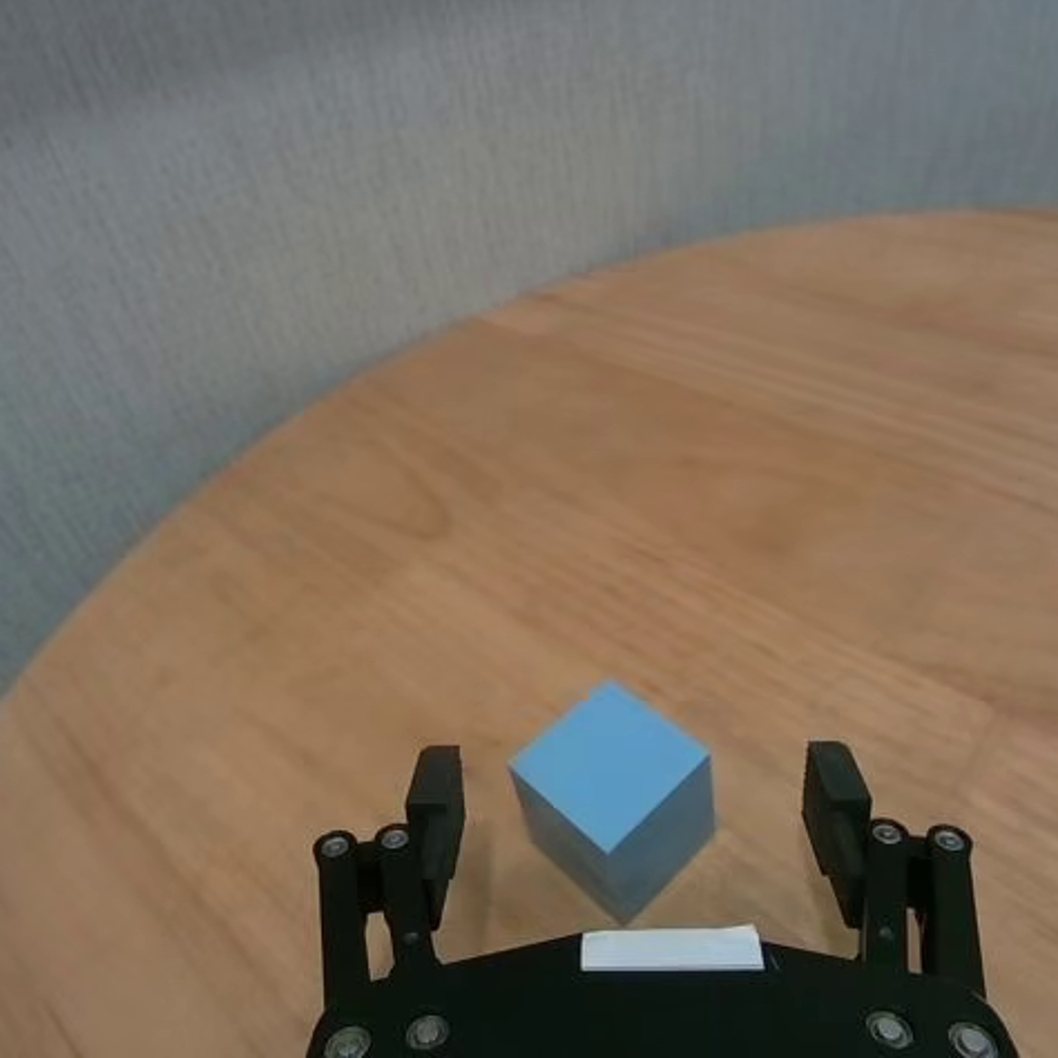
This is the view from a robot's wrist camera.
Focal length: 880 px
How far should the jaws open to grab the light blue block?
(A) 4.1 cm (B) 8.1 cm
A
